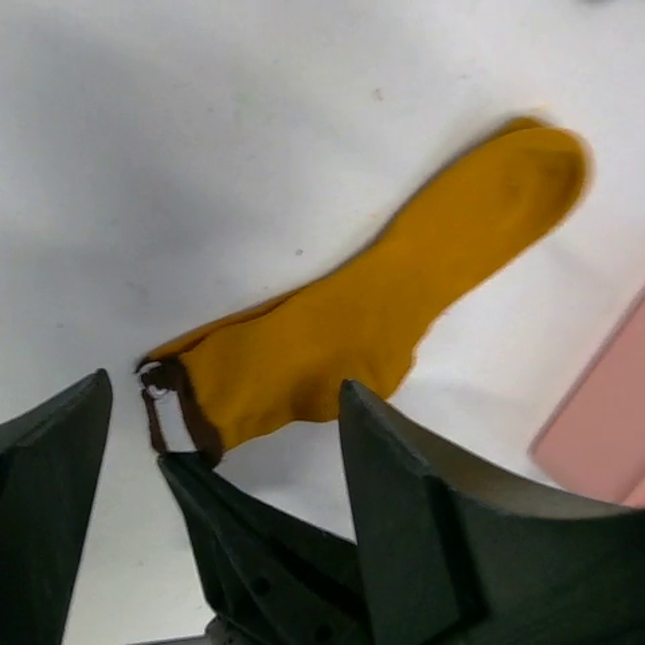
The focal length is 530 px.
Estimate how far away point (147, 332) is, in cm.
23.2
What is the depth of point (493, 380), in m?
0.380
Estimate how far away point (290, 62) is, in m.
0.201
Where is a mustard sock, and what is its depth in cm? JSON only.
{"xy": [264, 368], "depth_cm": 26.7}
